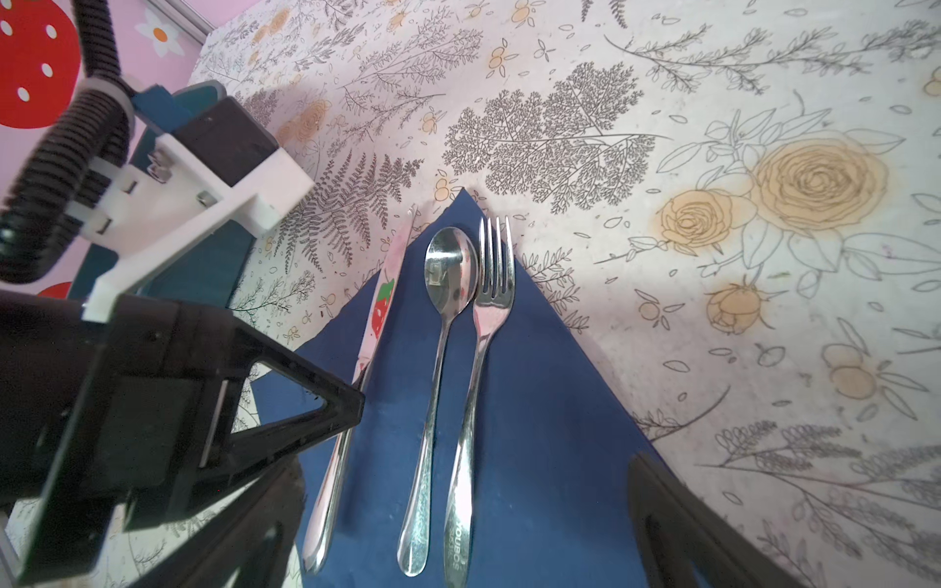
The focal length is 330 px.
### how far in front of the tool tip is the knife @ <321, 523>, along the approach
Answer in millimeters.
About 44 millimeters, forward only.

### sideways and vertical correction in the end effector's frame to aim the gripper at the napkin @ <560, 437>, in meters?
To line the gripper up with the napkin @ <560, 437> in its own frame, it should move 0.043 meters right and 0.033 meters down.

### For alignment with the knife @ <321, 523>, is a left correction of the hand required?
yes

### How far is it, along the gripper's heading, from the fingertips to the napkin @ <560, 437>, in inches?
Around 1.6 inches forward.

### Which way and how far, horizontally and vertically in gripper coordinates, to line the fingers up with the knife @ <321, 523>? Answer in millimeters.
The alignment correction needed for the knife @ <321, 523> in the end effector's frame is 76 millimeters left and 100 millimeters down.

